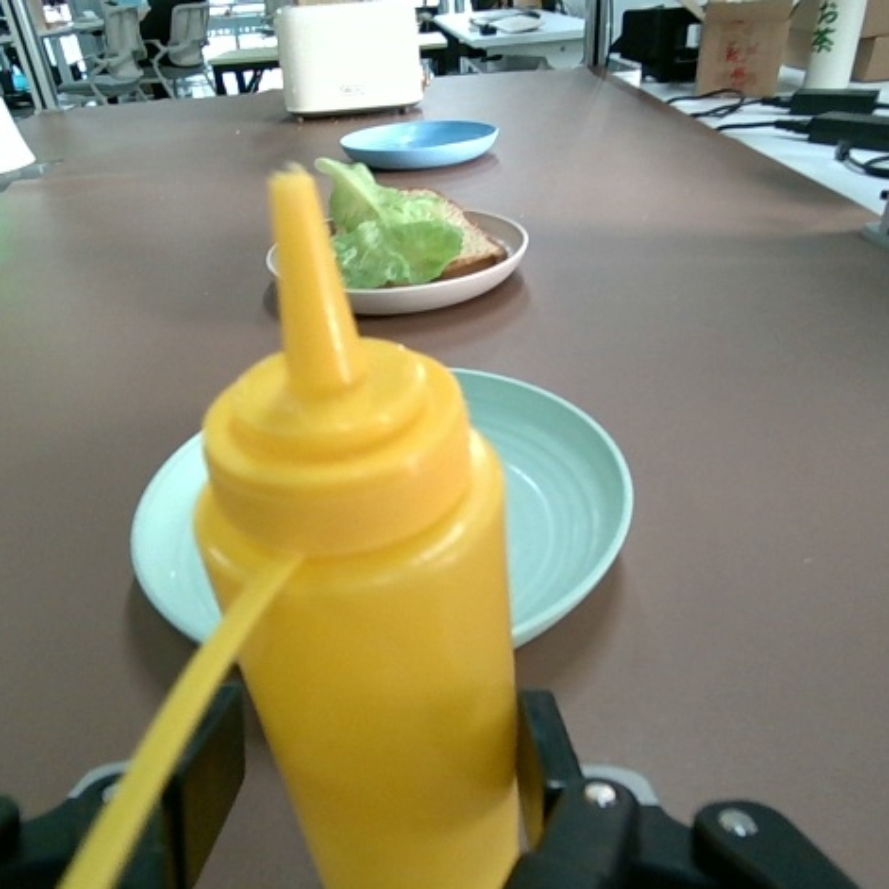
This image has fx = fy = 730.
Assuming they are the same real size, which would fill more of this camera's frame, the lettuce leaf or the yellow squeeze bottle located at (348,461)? the yellow squeeze bottle
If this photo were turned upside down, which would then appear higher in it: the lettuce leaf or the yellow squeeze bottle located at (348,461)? the yellow squeeze bottle
